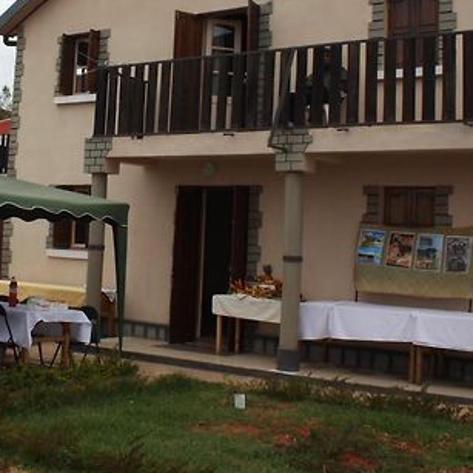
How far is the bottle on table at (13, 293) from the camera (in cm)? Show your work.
Endpoints: (12, 277), (13, 306)
Real span ≈ 32.9 cm
Span in pixels = √((13 - 12)² + (306 - 277)²) = 29 px
Focal length ≈ 960 px
Distance = focal length · real span / span in pixels = 960 · 32.9 / 29 = 1089.1 cm
